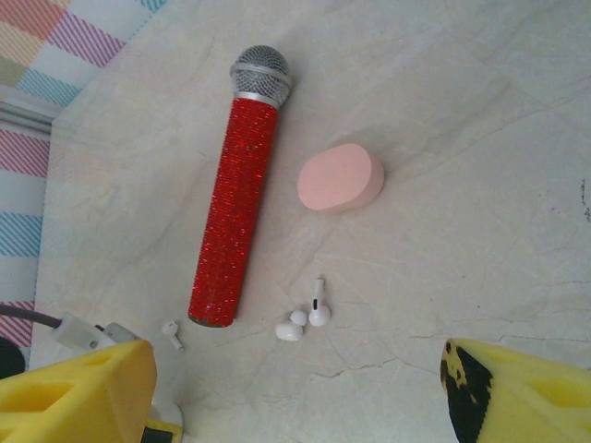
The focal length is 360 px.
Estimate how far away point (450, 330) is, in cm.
20.5
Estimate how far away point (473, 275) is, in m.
0.201
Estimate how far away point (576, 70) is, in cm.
18.3
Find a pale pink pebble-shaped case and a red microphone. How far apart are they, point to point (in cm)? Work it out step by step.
Pale pink pebble-shaped case: pixel (339, 180), depth ≈ 23.8 cm
Red microphone: pixel (261, 82), depth ≈ 27.8 cm
Difference across the image ≈ 9.7 cm
Depth difference = 27.8 − 23.8 = 4.0 cm
Straight-line distance = √(difference across the image² + depth difference²) = √(9.7² + 4.0²) = 10.5 cm
